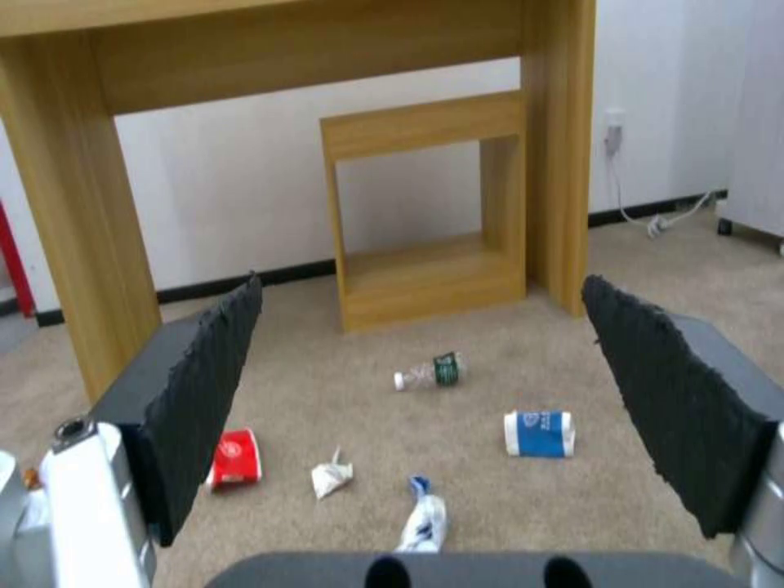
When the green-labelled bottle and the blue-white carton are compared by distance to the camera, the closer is the blue-white carton.
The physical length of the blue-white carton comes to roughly 12.4 centimeters.
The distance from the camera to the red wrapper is 75.2 centimeters.
